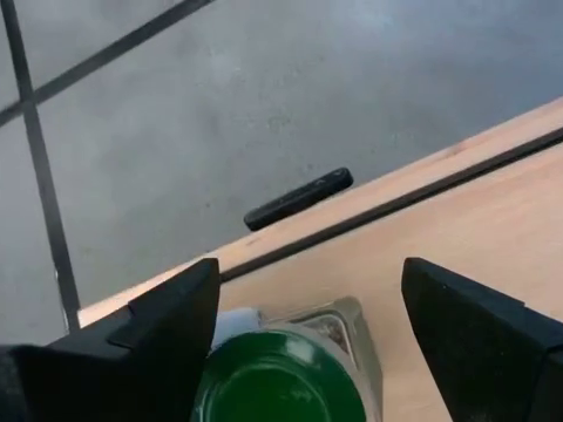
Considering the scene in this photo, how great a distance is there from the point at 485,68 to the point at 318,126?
493 mm

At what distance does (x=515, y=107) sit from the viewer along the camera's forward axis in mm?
1050

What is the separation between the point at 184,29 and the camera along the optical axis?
4.485 feet

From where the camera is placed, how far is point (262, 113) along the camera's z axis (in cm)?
123.7

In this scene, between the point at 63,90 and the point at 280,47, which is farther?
the point at 63,90

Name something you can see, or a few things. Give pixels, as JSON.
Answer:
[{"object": "green-lidded spice jar", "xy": [271, 374]}]

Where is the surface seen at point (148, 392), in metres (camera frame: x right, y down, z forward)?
(-0.022, 0.030, 0.062)

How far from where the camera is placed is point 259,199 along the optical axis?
46.85 inches

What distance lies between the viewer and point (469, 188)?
0.18 metres

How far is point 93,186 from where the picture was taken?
135.9 cm

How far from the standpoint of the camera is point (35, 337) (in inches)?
52.10

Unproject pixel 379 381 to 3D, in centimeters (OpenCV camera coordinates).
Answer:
(4.5, 7.9, 17.6)

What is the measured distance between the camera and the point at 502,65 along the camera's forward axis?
1.07 meters

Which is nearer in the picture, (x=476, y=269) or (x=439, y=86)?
(x=476, y=269)

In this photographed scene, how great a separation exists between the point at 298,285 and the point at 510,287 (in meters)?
0.10

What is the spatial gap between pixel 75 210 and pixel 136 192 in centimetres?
26.1

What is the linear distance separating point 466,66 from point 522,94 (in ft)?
0.55

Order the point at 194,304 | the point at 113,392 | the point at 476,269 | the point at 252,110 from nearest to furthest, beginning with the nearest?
the point at 113,392 → the point at 194,304 → the point at 476,269 → the point at 252,110
